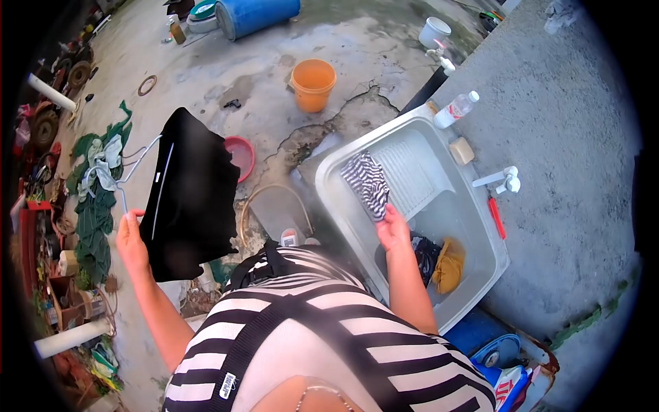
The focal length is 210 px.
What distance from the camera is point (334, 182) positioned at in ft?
2.127

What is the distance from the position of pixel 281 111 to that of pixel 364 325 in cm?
179.6

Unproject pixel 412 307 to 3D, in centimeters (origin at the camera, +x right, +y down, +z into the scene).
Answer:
(18.7, 22.5, 39.1)

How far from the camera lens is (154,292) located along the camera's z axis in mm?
262

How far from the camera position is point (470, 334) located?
0.619m

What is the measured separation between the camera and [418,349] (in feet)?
0.593

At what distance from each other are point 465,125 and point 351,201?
528 millimetres

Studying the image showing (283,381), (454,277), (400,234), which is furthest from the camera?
(454,277)

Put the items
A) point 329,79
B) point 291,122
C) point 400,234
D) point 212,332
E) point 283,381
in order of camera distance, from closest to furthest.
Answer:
1. point 283,381
2. point 212,332
3. point 400,234
4. point 329,79
5. point 291,122

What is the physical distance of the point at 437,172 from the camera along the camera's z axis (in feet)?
2.494

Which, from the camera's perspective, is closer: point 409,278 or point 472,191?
point 409,278

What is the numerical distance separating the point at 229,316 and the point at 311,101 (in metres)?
1.638

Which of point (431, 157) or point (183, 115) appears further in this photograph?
point (431, 157)

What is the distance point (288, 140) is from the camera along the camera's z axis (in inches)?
66.25

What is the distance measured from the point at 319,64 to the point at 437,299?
5.314ft

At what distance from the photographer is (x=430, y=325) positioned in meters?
0.370

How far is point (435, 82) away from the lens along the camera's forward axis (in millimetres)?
637

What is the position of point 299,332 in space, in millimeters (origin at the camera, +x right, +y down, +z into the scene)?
(-28, 133, 190)

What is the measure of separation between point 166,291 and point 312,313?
1.829 m

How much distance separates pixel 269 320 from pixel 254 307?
23mm

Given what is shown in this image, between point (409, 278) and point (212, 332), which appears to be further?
point (409, 278)

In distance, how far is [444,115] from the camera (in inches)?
23.57

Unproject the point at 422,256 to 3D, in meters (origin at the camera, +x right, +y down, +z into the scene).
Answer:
(0.390, 0.213, 0.776)
